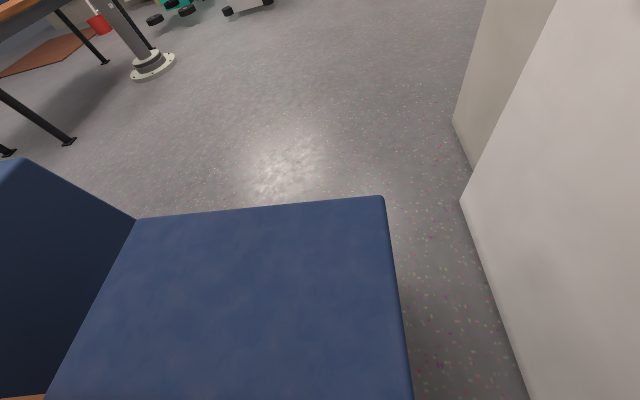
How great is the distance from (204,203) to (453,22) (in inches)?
88.62

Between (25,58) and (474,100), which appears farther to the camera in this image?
(25,58)

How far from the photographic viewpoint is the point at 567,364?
50.0cm

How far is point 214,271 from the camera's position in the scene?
17.66 inches

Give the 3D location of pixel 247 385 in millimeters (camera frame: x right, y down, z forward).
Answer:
(-104, 266, 335)

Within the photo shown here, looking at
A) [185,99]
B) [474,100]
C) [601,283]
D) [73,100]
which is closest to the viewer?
[601,283]

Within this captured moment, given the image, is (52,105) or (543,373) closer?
(543,373)

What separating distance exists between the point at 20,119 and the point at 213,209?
11.209ft

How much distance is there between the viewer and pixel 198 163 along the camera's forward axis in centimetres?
154.2

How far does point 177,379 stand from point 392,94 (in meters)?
1.63

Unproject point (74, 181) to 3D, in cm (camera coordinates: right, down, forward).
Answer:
(-184.0, -13.9, 175.1)

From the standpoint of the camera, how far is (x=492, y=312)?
30.16 inches

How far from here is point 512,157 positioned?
61.5cm

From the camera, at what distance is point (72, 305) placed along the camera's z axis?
2.486ft

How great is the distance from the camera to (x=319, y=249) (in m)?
0.43

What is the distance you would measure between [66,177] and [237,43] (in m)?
2.02

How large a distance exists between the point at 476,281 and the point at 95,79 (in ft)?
14.37

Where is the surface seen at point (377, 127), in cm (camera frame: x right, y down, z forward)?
(33.5, -42.2, 136.0)

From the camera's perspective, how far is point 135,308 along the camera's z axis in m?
0.44

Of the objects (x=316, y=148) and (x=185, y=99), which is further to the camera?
(x=185, y=99)

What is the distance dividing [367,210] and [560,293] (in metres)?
0.46

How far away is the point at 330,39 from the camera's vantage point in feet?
6.95

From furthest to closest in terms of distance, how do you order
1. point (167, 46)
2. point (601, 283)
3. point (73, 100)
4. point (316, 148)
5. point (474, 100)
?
point (167, 46) → point (73, 100) → point (316, 148) → point (474, 100) → point (601, 283)
